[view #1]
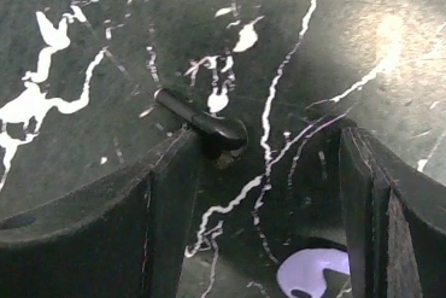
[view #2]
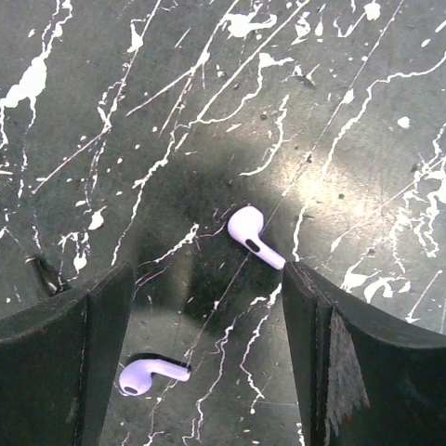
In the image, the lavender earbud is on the left.
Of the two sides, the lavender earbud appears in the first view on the right.
